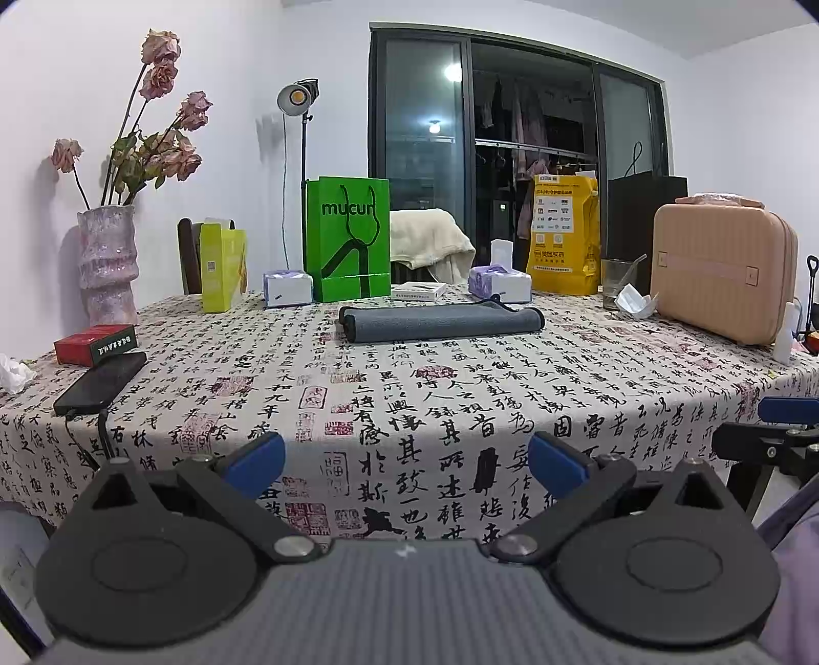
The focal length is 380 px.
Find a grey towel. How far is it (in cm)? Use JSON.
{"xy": [440, 323], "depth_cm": 51.9}
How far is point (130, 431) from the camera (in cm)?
25.7
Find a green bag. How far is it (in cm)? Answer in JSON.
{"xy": [348, 238], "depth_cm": 78.7}
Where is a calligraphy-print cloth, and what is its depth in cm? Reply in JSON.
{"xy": [461, 399], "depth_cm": 33.4}
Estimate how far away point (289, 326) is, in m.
0.597
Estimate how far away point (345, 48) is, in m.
1.849
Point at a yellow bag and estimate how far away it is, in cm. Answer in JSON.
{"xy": [563, 236], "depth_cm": 87.2}
